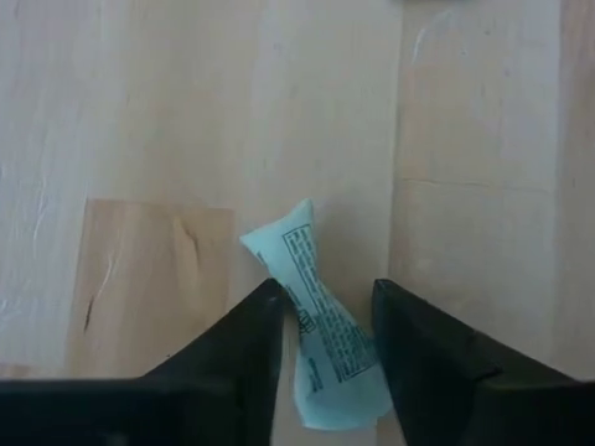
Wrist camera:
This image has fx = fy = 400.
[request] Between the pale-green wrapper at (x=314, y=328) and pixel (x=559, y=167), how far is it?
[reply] 8.2 centimetres.
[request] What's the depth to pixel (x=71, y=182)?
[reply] 11.4 centimetres.
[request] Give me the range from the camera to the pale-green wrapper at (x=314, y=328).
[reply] 9.9 centimetres.
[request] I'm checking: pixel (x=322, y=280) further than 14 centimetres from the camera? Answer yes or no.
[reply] No.
